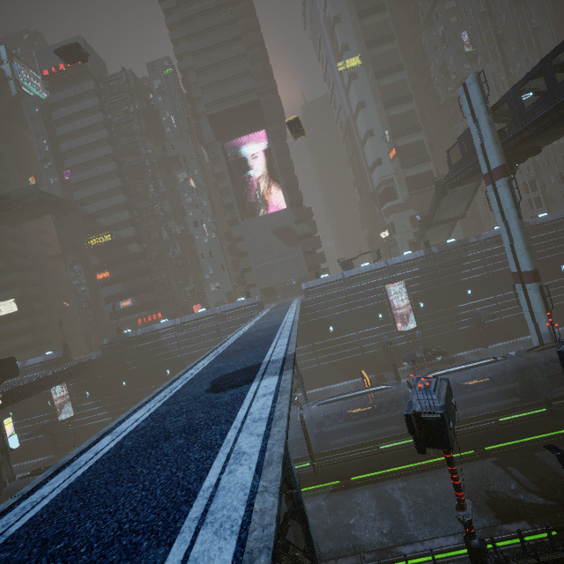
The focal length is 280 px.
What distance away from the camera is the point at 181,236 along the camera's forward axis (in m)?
52.0

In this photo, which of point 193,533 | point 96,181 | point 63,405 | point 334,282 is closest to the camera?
point 193,533

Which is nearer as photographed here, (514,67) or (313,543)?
(313,543)

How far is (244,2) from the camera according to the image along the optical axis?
174ft

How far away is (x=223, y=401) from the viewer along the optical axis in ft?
22.4

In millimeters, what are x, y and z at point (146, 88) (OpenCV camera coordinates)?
(-26683, -38155, 55625)

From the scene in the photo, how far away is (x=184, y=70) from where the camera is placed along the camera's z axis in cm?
5378

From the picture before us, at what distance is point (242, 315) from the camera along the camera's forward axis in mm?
39156

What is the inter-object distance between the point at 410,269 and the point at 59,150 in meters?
65.9

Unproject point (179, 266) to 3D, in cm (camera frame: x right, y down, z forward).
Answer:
(-1841, -277, 5056)

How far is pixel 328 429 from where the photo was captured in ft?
67.2

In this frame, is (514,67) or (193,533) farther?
(514,67)

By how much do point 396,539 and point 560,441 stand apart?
13.7 metres

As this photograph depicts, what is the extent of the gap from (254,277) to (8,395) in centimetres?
3333

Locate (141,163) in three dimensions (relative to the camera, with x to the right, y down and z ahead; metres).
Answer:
(-25.37, -21.40, 50.91)

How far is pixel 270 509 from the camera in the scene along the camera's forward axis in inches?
119

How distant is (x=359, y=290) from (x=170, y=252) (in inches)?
1308

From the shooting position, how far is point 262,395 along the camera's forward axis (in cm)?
651

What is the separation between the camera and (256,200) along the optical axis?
68.6 meters

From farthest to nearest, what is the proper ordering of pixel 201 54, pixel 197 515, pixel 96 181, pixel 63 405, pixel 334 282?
pixel 96 181, pixel 201 54, pixel 63 405, pixel 334 282, pixel 197 515

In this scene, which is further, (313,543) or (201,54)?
(201,54)

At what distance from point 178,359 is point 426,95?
74.3 m

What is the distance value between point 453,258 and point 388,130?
29.8 m
